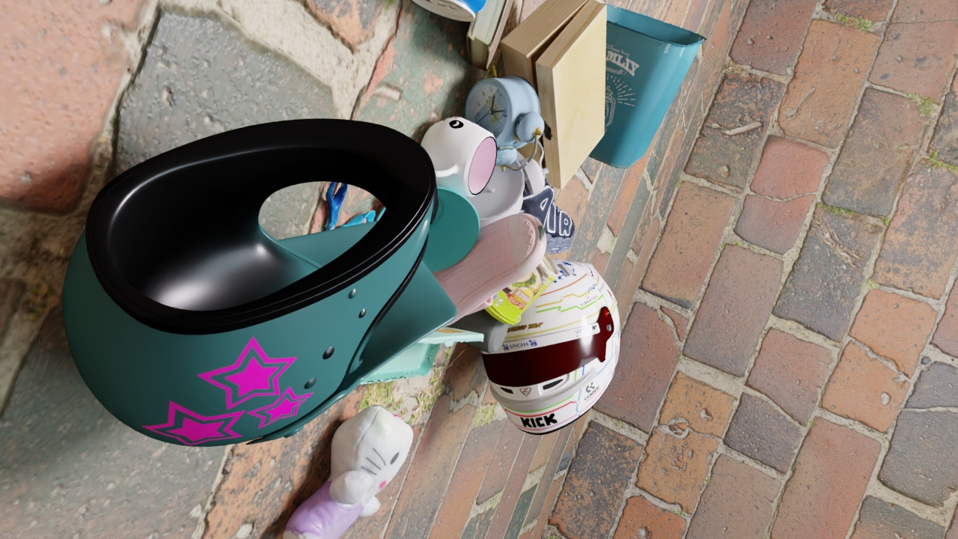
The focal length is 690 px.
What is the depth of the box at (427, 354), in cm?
85.3
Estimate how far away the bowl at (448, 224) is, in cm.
79.8
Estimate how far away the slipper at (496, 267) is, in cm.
83.7
